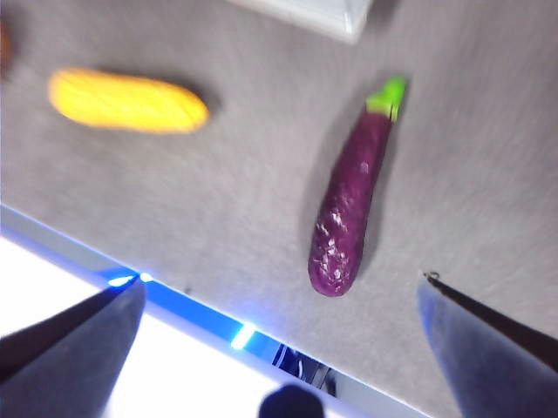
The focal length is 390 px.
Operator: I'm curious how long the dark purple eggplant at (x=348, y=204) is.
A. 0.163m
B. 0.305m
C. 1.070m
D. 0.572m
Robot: A
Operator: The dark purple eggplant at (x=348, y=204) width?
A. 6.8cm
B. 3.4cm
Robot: B
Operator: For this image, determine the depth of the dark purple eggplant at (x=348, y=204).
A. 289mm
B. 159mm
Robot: A
